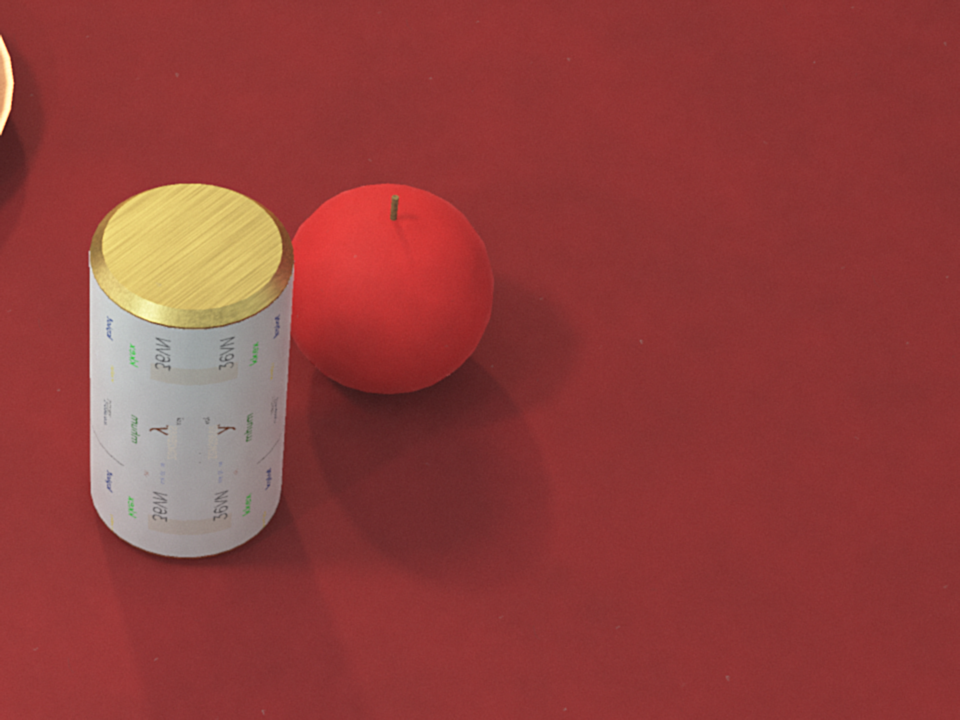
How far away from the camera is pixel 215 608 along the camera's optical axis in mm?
1118

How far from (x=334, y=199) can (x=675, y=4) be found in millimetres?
244

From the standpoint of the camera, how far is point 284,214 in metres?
1.253

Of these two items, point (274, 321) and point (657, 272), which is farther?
point (657, 272)

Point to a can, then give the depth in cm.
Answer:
[188,368], 105.8 cm

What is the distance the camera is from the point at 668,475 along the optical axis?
117.7cm

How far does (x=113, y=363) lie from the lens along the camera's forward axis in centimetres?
107.1

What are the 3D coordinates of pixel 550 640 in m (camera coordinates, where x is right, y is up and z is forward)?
(0.024, -0.095, 1.121)

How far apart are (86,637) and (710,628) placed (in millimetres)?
213

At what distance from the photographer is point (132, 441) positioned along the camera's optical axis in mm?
1090

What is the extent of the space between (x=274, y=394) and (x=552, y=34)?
300 mm

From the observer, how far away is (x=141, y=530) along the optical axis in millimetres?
1120

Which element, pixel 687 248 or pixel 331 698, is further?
pixel 687 248

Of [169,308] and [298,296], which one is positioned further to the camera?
[298,296]

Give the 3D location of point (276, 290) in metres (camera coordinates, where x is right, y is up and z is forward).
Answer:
(-0.065, 0.022, 1.057)

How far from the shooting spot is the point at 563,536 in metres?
1.153

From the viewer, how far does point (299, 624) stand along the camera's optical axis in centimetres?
111.6

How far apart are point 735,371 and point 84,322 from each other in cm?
24.0
